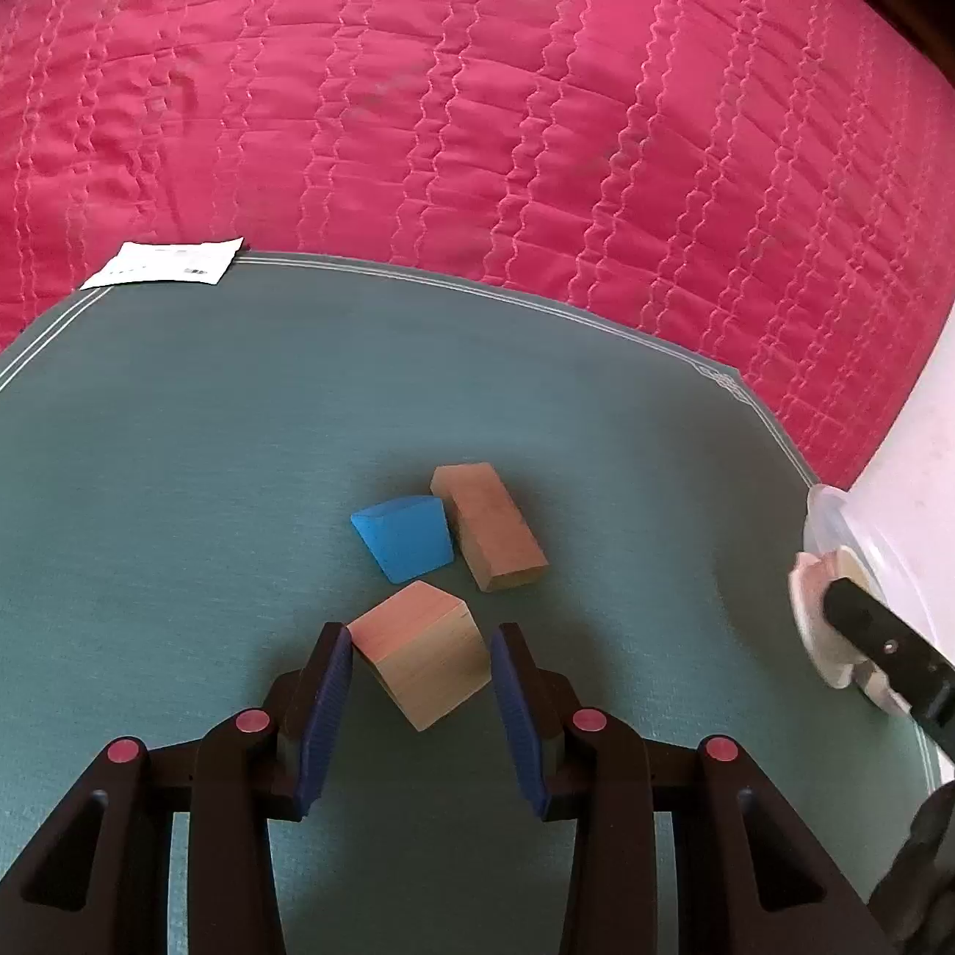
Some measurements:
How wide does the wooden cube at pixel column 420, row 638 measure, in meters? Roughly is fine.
Around 0.03 m, I'd say.
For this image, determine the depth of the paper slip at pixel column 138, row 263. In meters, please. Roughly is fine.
About 0.33 m from the camera.
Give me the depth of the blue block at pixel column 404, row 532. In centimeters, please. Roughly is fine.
It's 17 cm away.
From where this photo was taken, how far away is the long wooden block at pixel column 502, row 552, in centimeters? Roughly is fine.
Roughly 18 cm from the viewpoint.
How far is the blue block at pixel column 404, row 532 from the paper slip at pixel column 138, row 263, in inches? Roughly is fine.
It's about 16 in.
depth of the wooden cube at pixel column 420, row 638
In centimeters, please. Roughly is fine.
About 12 cm.
